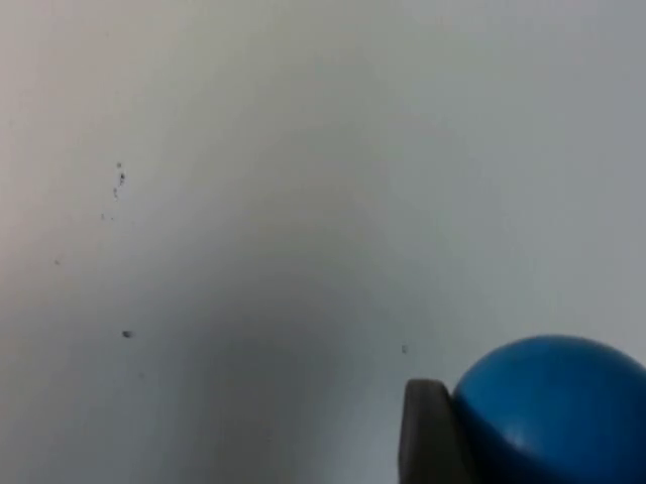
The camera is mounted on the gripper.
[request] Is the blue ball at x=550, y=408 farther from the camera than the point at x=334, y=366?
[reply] nope
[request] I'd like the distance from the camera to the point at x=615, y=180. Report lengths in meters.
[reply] 0.30 m
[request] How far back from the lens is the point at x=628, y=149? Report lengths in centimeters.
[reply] 30 cm
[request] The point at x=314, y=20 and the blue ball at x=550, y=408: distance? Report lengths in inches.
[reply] 9 in
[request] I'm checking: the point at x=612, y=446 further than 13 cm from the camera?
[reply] nope
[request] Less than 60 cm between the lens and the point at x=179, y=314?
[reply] yep
